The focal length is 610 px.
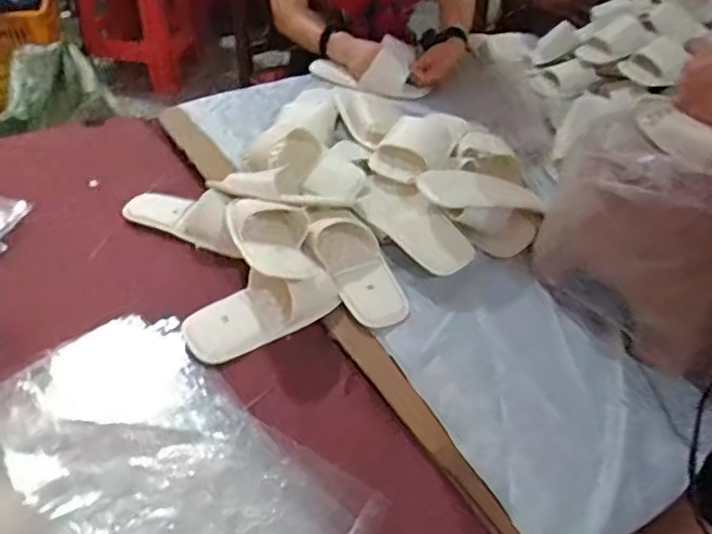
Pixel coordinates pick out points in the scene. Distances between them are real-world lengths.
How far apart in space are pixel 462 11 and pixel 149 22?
122.0cm

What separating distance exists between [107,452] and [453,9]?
981 millimetres

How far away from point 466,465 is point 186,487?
0.279 m

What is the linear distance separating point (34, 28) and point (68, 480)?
1.710 metres

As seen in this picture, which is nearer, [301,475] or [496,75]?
[301,475]

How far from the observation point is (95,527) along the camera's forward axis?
21.32 inches

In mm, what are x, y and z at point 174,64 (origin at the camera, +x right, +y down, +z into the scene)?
(-607, -677, 2056)

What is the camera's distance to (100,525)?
543 mm

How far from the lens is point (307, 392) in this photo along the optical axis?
0.675 metres

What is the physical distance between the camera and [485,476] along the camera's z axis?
62.5 centimetres

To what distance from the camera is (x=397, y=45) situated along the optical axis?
1146 mm

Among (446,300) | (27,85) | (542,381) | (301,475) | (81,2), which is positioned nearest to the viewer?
(301,475)

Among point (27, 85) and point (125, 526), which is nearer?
point (125, 526)

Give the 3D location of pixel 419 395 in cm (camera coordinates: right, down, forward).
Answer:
(7.1, 14.4, 68.7)

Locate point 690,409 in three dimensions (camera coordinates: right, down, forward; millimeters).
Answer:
(370, 158, 680)

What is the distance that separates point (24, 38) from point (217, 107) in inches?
44.38

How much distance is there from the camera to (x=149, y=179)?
0.905m

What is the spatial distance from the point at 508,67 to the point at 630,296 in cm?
60.7

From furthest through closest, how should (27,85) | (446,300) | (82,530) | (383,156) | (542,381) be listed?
(27,85) > (383,156) > (446,300) > (542,381) > (82,530)

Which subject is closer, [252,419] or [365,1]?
[252,419]

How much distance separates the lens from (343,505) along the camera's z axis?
58.4 centimetres

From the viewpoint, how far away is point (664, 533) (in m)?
0.770

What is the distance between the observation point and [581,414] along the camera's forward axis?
0.665 m
